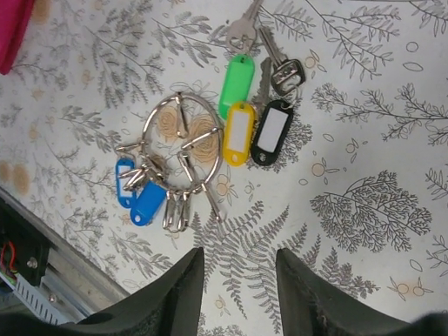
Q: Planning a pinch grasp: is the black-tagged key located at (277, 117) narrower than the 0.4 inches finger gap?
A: Nope
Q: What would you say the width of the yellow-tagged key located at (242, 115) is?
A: 0.8 inches
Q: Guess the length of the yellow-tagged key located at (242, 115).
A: 1.9 inches
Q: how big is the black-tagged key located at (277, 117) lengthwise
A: 1.9 inches
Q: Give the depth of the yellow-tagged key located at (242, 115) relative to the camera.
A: 9.9 inches
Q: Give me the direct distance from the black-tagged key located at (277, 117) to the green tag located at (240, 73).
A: 1.8 inches
